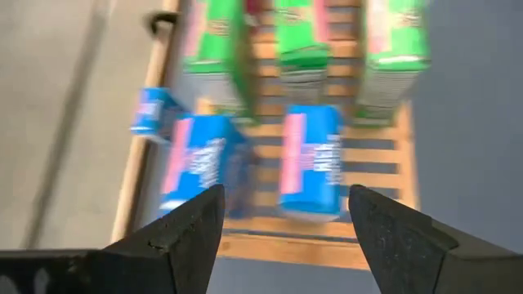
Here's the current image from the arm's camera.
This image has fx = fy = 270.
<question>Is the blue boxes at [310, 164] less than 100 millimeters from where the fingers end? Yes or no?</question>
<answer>yes</answer>
